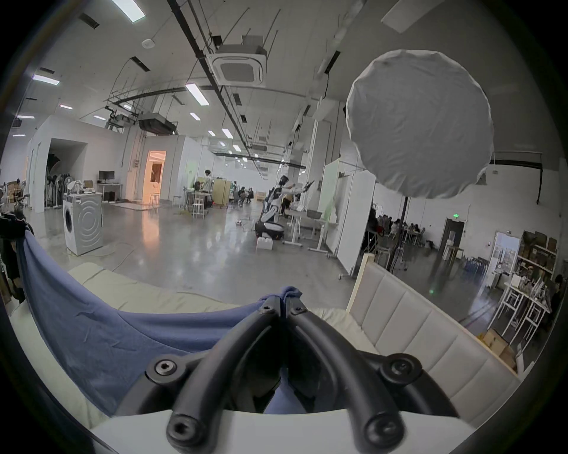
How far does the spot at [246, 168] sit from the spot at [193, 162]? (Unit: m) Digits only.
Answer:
2.43
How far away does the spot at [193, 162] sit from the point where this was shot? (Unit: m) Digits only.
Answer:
6.25
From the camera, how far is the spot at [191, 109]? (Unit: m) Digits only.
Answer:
5.24
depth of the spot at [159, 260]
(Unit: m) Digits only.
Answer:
1.98
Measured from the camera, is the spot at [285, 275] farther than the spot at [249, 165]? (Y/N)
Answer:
N
